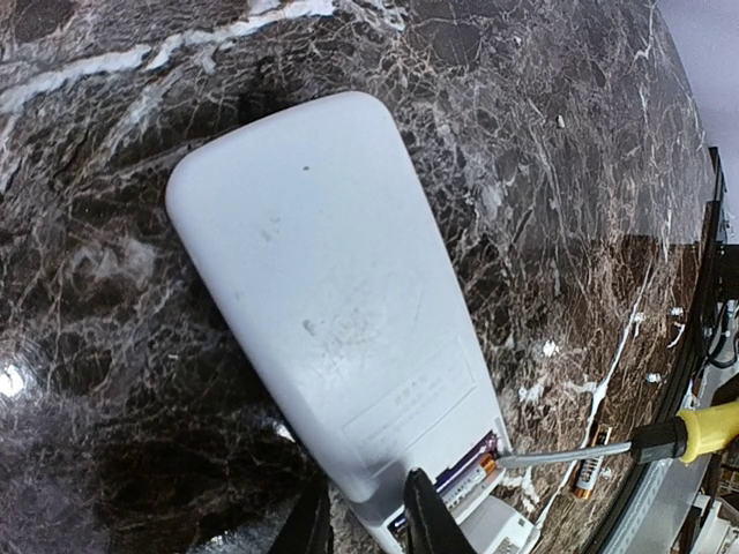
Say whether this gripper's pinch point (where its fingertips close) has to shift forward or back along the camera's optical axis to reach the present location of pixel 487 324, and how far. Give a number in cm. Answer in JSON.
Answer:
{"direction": "forward", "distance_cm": 3.8}

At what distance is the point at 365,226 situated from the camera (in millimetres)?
82

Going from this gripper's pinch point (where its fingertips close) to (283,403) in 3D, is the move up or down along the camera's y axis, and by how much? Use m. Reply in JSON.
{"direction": "up", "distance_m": 0.028}

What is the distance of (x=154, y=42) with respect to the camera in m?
0.075

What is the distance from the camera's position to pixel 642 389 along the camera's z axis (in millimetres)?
218

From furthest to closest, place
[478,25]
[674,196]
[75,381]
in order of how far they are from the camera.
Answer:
1. [674,196]
2. [478,25]
3. [75,381]

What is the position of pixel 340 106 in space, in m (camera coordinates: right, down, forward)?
(-0.004, -0.036, 0.078)

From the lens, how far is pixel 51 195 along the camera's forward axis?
2.62 inches

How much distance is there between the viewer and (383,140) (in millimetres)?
84

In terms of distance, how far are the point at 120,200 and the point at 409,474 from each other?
0.304 feet

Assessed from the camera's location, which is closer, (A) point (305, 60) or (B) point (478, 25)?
(A) point (305, 60)

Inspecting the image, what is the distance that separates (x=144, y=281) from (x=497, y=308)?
0.360ft

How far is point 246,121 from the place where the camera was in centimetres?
8.8

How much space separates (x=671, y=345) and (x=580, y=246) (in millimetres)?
190

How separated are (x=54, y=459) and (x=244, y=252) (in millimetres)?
69

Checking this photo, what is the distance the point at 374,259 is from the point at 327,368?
25 mm

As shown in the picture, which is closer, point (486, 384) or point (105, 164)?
point (105, 164)

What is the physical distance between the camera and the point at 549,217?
5.79 inches

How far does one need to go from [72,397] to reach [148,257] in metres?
0.037

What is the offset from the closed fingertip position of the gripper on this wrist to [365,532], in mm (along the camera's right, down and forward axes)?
(-1, 28, 17)

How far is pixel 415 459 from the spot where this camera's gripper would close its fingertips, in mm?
14

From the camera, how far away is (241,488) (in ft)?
0.296

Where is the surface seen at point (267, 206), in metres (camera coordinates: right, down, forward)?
(-0.017, -0.013, 0.072)

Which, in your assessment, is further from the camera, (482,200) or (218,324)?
(482,200)

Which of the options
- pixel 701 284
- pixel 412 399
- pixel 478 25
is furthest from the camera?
pixel 701 284

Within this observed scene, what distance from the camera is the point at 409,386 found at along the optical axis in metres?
0.092

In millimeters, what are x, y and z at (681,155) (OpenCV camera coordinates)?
(292, -112, 264)
